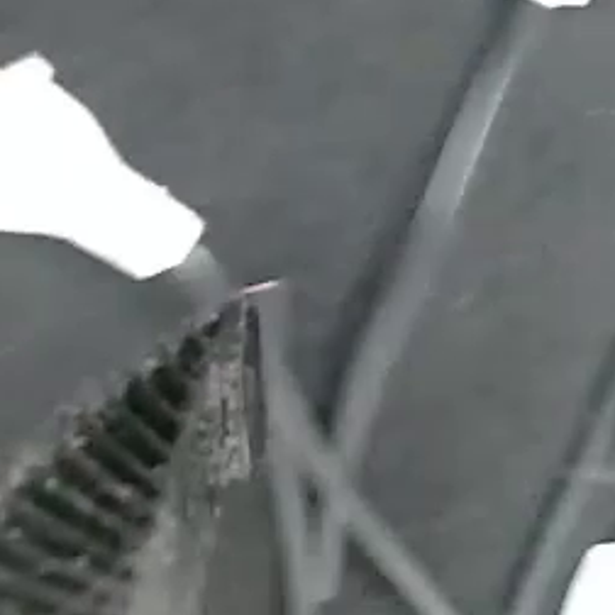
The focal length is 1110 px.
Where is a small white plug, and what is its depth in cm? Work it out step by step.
Position in the image: (30, 167)
Edge pixels: (3, 230), (53, 71)
Apparent size = sqrt((53 - 3)^2 + (230 - 71)^2) = 167 px
Actual size ≈ 2.8 cm
Distance = focal length * actual size / apparent size = 1110 * 2.8 / 167 = 18.6 cm
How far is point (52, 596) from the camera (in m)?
0.09
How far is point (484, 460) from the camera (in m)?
0.25
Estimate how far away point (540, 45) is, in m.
0.22
